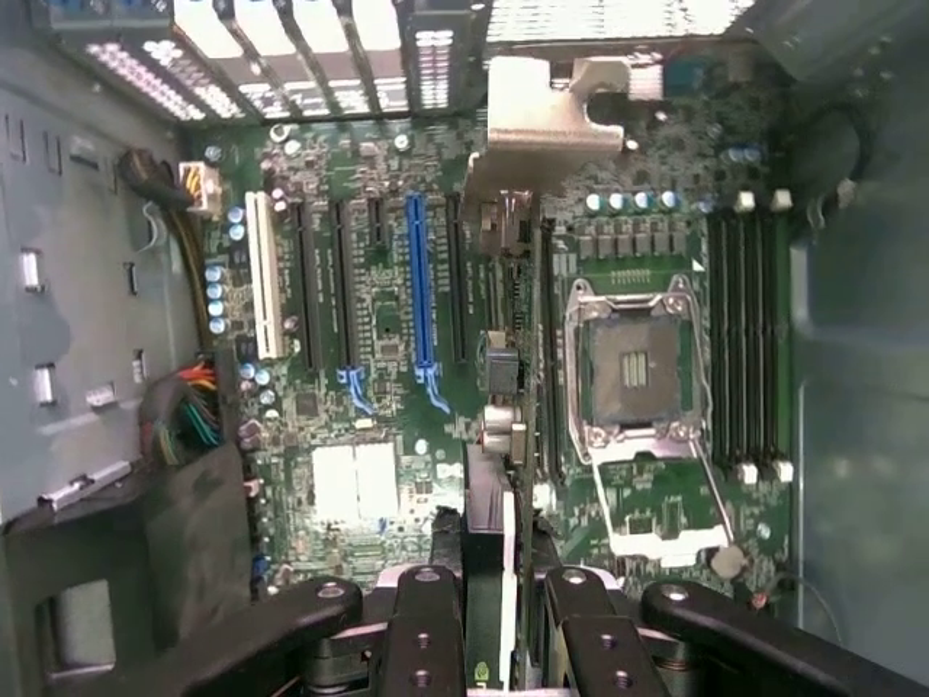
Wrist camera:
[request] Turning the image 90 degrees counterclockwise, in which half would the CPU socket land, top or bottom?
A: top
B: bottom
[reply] A
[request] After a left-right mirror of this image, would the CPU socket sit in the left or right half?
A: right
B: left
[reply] B
